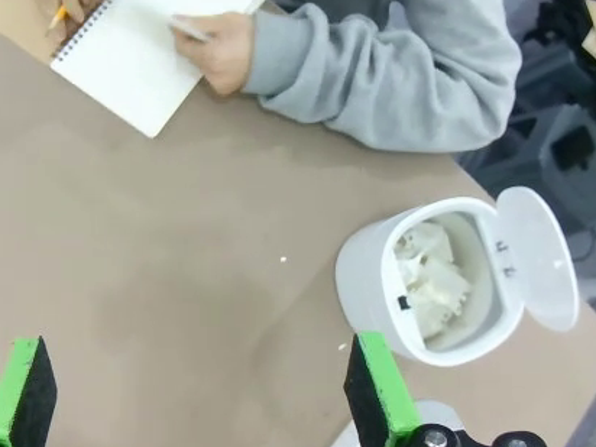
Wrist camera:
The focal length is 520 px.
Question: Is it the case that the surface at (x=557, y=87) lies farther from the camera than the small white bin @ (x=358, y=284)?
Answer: yes

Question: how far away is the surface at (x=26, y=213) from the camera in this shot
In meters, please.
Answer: about 0.480 m

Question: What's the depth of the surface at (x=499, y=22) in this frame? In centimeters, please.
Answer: about 48.6 cm

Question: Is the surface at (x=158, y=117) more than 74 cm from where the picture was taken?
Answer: no

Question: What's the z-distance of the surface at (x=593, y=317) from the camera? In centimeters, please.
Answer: about 61.0 cm

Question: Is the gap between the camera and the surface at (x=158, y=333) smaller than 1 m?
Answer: yes

